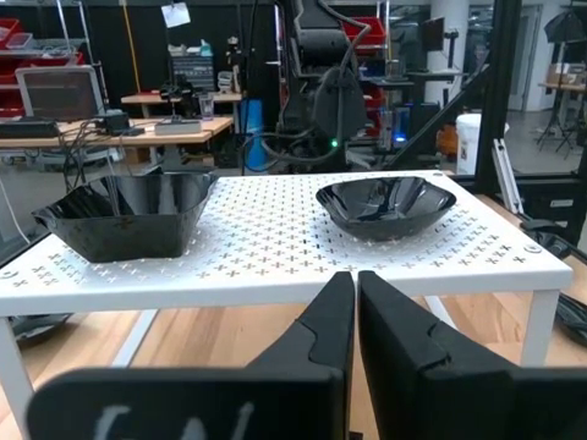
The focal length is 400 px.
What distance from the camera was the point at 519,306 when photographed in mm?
398

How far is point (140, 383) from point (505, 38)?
0.777 metres

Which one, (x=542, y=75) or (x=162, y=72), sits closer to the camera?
(x=542, y=75)

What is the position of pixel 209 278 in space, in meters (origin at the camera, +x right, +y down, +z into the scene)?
(-0.044, 0.031, 0.212)

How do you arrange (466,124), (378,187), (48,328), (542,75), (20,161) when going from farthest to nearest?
1. (542,75)
2. (20,161)
3. (466,124)
4. (48,328)
5. (378,187)

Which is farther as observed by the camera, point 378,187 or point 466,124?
point 466,124

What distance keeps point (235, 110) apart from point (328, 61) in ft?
14.800

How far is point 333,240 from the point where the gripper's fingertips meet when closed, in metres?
0.143

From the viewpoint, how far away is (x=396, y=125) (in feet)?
13.244

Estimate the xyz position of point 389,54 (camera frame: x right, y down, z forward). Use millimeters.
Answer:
(1140, -1959, 4617)

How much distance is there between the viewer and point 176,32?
4.874 meters

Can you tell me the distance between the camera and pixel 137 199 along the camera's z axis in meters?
0.285

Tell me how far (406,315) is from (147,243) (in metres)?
0.183

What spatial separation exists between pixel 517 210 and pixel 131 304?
0.642 metres

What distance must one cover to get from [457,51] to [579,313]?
4.087m

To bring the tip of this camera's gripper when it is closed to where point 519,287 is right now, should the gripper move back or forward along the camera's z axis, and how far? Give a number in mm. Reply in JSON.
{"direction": "forward", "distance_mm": 97}

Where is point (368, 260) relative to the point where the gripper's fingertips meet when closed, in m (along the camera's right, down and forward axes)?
(0.025, 0.003, 0.112)

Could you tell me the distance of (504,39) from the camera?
640 millimetres

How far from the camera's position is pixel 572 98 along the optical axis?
4.660 m

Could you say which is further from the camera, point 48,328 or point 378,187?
point 48,328

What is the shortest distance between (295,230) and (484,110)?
0.594 m

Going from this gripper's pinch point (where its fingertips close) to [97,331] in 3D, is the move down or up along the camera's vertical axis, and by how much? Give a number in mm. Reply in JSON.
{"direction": "down", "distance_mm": 91}

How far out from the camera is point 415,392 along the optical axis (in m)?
0.060

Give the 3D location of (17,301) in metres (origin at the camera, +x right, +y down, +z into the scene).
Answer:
(-0.135, 0.040, 0.203)

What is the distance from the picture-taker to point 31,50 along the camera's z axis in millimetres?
3760

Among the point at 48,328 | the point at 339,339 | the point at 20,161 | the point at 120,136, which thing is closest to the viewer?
the point at 339,339

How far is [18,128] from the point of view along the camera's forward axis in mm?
2122
